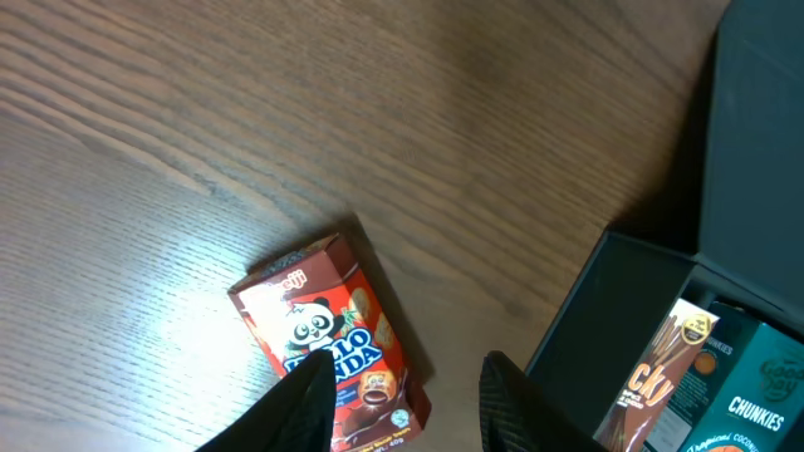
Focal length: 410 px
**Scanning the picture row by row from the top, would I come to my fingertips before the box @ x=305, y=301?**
no

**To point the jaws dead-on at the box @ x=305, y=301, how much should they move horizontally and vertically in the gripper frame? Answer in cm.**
5.7 centimetres left; 7.3 centimetres down

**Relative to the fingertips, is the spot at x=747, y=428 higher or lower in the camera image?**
lower

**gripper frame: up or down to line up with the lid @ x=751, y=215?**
down

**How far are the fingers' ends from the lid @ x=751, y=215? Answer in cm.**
26.7 centimetres

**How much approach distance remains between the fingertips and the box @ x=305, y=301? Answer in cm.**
12.5 centimetres

